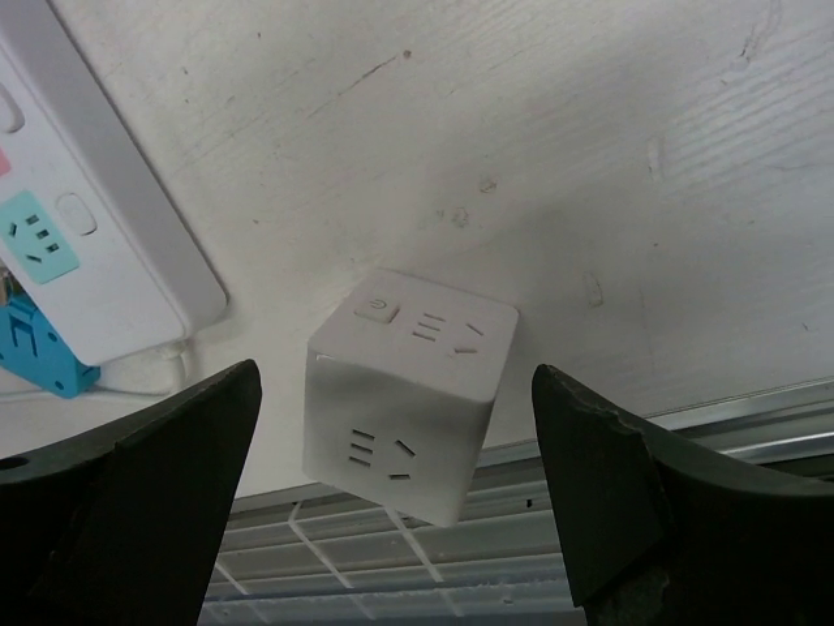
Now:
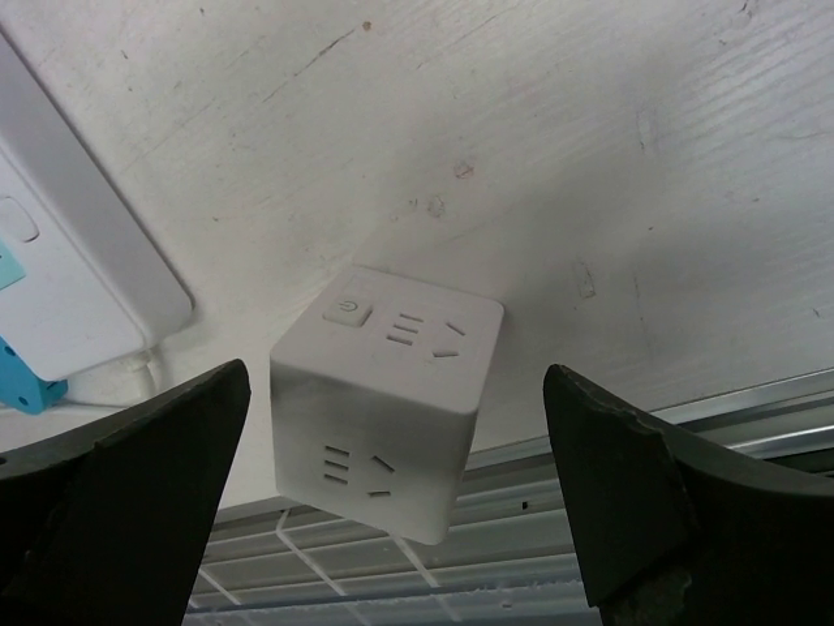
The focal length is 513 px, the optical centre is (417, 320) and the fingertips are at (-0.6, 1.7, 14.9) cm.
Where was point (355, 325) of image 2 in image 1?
[383, 321]
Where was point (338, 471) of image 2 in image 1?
[362, 454]
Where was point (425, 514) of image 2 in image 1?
[441, 497]
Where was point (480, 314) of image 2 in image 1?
[496, 317]
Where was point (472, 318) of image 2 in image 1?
[489, 320]
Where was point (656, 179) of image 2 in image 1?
[661, 200]
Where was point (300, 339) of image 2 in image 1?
[334, 332]
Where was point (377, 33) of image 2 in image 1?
[416, 61]
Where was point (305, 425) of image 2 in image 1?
[335, 410]
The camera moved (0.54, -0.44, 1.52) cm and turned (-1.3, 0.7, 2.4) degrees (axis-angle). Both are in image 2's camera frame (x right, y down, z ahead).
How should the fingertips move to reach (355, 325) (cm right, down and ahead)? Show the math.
In image 1: (383, 321)
Lens distortion: small
With the camera's turn undone = (383, 321) rotated by (1.3, -0.7, -2.4) degrees = (377, 311)
Shift in x = 377 - 355 = 22 px
Pixels from centre = 377 - 417 = -40 px
Depth = (focal length * move right - pixels from centre * move ahead) / shift = (513 * 0.54 - (-40) * 1.52) / 22 = (277.02 - (-60.8)) / 22 = 337.82 / 22 = 15.4 cm
Right of the camera = (x - centre x) * depth / focal length = (355 - 417) * 15.4 / 513 = -1.9 cm
Down from the camera = (y - centre y) * depth / focal length = (325 - 320) * 15.4 / 513 = 0.2 cm
From the fingertips = (right, down, depth) - fingertips = (-1.9, 0.2, 15.4) - (-0.6, 1.7, 14.9) = (-1.3, -1.5, 0.5) cm
Would closing now pinch that exact spot? maybe
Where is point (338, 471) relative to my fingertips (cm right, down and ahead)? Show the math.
In image 1: (362, 454)
Lens distortion: small
With the camera's turn undone = (362, 454) rotated by (1.3, -0.7, -2.4) degrees = (361, 444)
Shift in y = 444 - 471 = -27 px
Pixels from centre = 444 - 320 = 124 px
Depth = (focal length * move down - pixels from centre * move ahead) / shift = (513 * (-0.44) - 124 * 1.52) / (-27) = (-225.72 - 188.48) / (-27) = -414.2 / (-27) = 15.3 cm
Right of the camera = (x - centre x) * depth / focal length = (338 - 417) * 15.3 / 513 = -2.4 cm
Down from the camera = (y - centre y) * depth / focal length = (471 - 320) * 15.3 / 513 = 4.5 cm
From the fingertips = (right, down, depth) - fingertips = (-2.4, 4.5, 15.3) - (-0.6, 1.7, 14.9) = (-1.8, 2.8, 0.4) cm
Would closing now pinch that exact spot? no
